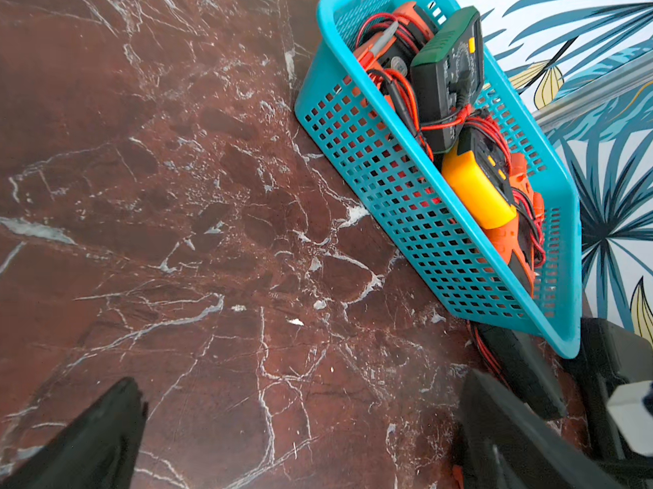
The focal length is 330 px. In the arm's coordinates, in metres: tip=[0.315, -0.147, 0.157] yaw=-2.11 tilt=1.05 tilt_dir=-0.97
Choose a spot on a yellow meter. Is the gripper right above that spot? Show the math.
Yellow meter: at (478, 192)
Going straight down, the gripper lands at: (162, 378)
Offset right in the image ≈ 0.209 m
Offset up in the image ≈ 0.130 m
Image right, in the arm's axes = (cos(yaw), sin(yaw)) = (cos(-2.11), sin(-2.11)) = (-0.513, -0.858)
Image up, in the arm's axes = (-sin(yaw), cos(yaw)) = (0.858, -0.513)
Move = offset right × image right + offset up × image up = 0.209 × (-0.513, -0.858) + 0.130 × (0.858, -0.513) = (0.004, -0.246) m
Target = tip + move = (0.315, -0.147) + (0.004, -0.246) = (0.319, -0.393) m
Length of the move = √(0.004² + (-0.246)²) = 0.246 m
Lined up (within 0.02 m)? 0.246 ≥ 0.02, so no
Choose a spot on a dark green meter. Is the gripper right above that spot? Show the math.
Dark green meter: at (448, 74)
Going straight down, the gripper lands at: (162, 378)
Offset right in the image ≈ 0.152 m
Offset up in the image ≈ 0.204 m
Image right, in the arm's axes = (cos(yaw), sin(yaw)) = (cos(-2.11), sin(-2.11)) = (-0.513, -0.858)
Image up, in the arm's axes = (-sin(yaw), cos(yaw)) = (0.858, -0.513)
Move = offset right × image right + offset up × image up = 0.152 × (-0.513, -0.858) + 0.204 × (0.858, -0.513) = (0.097, -0.235) m
Target = tip + move = (0.315, -0.147) + (0.097, -0.235) = (0.412, -0.382) m
Length of the move = √(0.097² + (-0.235)²) = 0.254 m
Lined up (within 0.02 m)? 0.254 ≥ 0.02, so no
